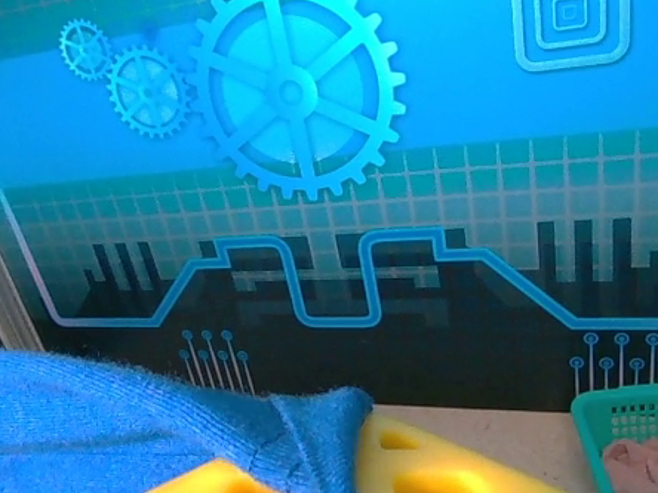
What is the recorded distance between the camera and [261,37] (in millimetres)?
698

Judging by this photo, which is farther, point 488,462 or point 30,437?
point 30,437

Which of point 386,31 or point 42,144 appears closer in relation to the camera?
point 386,31

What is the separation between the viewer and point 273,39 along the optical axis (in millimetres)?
695

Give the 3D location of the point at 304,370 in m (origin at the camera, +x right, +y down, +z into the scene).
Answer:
(-0.038, 0.194, 0.916)

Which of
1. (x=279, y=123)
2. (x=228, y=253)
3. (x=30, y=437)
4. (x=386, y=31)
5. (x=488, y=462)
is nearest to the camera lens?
(x=488, y=462)

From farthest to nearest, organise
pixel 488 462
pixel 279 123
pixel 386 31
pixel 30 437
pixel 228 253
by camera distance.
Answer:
1. pixel 228 253
2. pixel 279 123
3. pixel 386 31
4. pixel 30 437
5. pixel 488 462

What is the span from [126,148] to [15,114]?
0.606 feet

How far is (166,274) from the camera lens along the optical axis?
0.913m

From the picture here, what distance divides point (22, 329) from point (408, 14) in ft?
2.838

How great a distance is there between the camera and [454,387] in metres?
0.846

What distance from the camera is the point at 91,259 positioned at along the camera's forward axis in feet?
3.105

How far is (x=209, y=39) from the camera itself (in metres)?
0.718

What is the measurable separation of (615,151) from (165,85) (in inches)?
22.20

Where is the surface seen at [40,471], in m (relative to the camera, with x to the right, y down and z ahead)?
(-0.073, 0.057, 0.149)

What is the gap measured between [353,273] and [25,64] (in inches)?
21.46

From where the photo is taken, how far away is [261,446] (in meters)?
0.077

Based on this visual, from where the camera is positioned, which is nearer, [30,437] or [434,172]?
[30,437]

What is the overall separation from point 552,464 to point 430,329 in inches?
8.99

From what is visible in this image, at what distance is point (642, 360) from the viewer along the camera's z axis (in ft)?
2.426

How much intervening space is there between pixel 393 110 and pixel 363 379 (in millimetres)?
417

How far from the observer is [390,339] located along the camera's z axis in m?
0.842

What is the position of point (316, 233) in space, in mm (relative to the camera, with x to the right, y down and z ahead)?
(-17, -19, 801)
